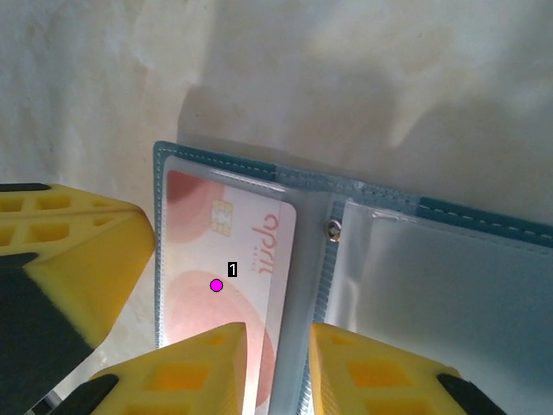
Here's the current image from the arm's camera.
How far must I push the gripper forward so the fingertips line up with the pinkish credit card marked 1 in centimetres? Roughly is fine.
3
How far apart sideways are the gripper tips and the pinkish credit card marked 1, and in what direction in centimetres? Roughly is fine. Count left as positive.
2
